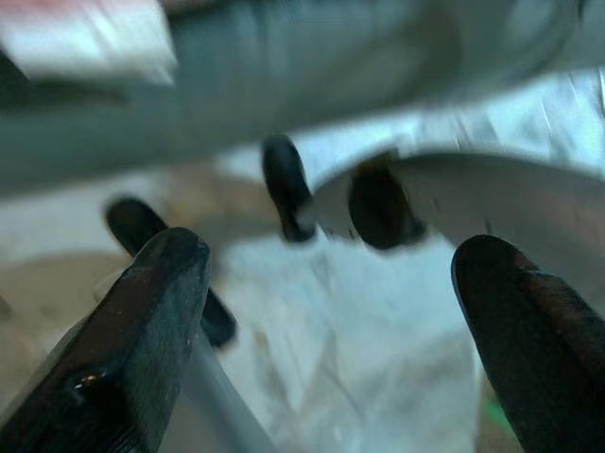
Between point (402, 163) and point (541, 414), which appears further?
point (402, 163)

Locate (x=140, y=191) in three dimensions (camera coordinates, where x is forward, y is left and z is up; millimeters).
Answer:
(598, 251, 54)

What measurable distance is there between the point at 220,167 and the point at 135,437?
59.2cm

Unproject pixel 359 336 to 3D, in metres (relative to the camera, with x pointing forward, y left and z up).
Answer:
(0.795, -0.116, -0.227)

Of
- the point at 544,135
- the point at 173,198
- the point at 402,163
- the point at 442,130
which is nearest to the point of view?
the point at 402,163

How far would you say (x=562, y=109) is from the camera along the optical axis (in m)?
0.886

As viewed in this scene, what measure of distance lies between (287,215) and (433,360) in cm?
53.5

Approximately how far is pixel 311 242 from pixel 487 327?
60.8 centimetres

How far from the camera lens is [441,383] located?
926 mm

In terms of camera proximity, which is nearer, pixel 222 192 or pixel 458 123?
pixel 222 192

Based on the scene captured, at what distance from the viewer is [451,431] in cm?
97.9

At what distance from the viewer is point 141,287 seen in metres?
0.072

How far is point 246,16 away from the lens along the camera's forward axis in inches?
6.59

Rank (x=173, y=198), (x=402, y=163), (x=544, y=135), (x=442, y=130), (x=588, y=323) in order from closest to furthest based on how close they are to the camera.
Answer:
(x=588, y=323) < (x=402, y=163) < (x=173, y=198) < (x=442, y=130) < (x=544, y=135)

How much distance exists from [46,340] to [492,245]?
69.4 cm

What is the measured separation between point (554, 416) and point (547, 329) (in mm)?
14

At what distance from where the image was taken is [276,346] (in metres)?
0.726

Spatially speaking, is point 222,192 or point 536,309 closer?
point 536,309

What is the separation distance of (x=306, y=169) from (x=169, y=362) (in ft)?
2.038

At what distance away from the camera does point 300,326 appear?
28.97 inches

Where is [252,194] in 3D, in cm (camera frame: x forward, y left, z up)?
(65.9, 8.5, 5.3)

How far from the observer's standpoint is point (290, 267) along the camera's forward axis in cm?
70.4

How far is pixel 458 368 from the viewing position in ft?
3.076
